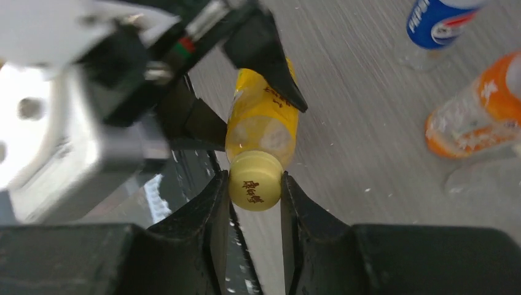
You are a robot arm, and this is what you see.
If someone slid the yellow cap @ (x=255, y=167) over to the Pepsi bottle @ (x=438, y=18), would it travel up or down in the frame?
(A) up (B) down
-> (A) up
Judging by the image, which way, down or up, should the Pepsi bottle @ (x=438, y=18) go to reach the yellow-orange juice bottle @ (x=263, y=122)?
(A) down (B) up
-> (A) down
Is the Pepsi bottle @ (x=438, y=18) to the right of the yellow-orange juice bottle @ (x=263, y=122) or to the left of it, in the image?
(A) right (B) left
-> (A) right
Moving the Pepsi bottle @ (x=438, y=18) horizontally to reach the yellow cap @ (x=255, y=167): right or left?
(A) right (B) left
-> (B) left
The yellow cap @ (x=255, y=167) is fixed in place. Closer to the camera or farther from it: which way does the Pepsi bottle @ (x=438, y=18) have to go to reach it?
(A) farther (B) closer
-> (B) closer
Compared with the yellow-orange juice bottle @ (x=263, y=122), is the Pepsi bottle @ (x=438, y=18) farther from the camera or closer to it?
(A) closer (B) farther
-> (B) farther
